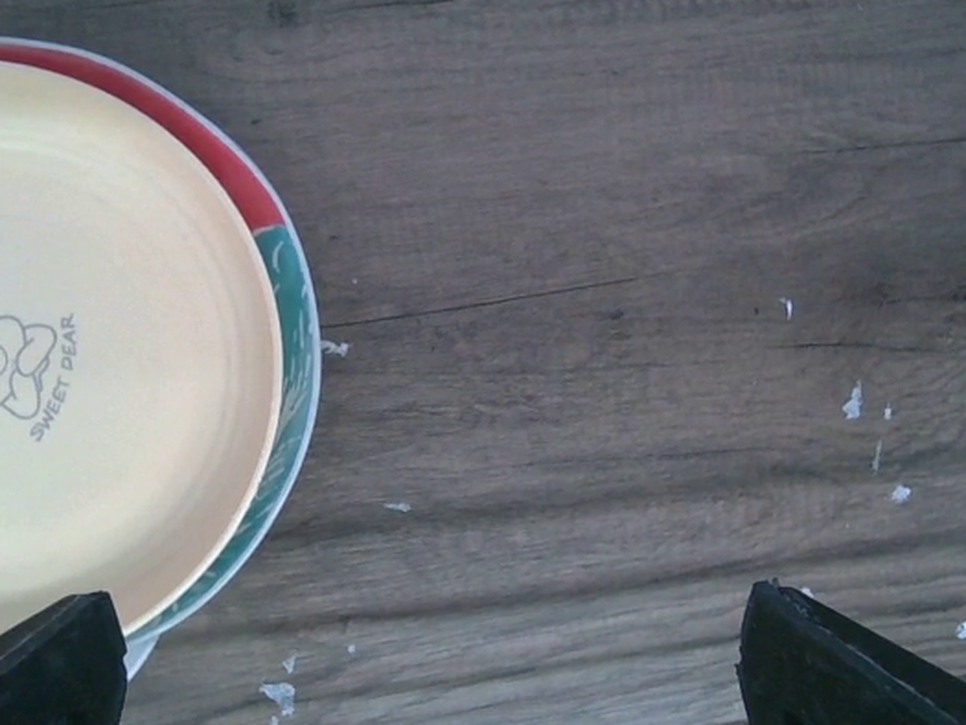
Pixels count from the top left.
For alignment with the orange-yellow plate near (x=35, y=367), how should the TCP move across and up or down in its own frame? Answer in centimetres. left 13.8 cm, down 3.3 cm
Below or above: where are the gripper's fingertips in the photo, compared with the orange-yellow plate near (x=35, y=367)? below
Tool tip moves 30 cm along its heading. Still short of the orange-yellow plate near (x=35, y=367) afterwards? no
